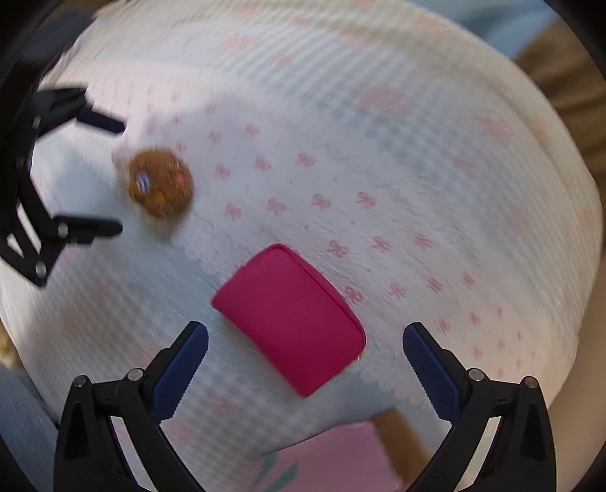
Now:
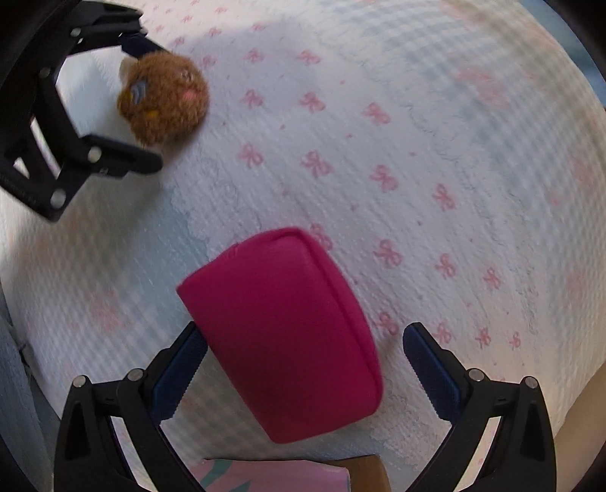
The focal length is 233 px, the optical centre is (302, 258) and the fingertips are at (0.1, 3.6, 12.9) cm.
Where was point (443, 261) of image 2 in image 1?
[378, 241]
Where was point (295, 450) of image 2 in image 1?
[325, 421]
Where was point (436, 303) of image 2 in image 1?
[382, 270]
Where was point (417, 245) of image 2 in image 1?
[355, 236]
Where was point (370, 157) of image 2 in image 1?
[308, 190]
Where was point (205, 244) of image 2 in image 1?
[217, 277]
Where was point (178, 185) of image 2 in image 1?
[187, 242]
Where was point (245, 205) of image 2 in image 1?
[237, 245]
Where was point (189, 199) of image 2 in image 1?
[198, 250]
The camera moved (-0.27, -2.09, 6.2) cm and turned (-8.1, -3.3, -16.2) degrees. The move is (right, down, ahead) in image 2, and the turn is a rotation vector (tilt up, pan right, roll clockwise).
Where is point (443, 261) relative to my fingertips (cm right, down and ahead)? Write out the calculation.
Same point in image 1: (378, 241)
Lens distortion: too large to triangulate
Depth by eye ≈ 11.2 cm
Right of the camera ≈ 7.8 cm
Down from the camera ≈ 0.2 cm
From the fingertips = (right, down, depth) - fingertips = (7.8, 0.2, 11.2) - (0.1, 3.6, 12.9) = (7.7, -3.4, -1.7) cm
Would closing now pinch that exact spot? no
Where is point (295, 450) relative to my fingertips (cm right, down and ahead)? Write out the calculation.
Same point in image 1: (325, 421)
Lens distortion: too large to triangulate
Depth by eye ≈ 13.2 cm
Right of the camera ≈ -0.5 cm
Down from the camera ≈ 14.7 cm
From the fingertips = (right, down, depth) - fingertips = (-0.5, 14.7, 13.2) - (0.1, 3.6, 12.9) = (-0.6, 11.1, 0.3) cm
Would closing now pinch that exact spot? no
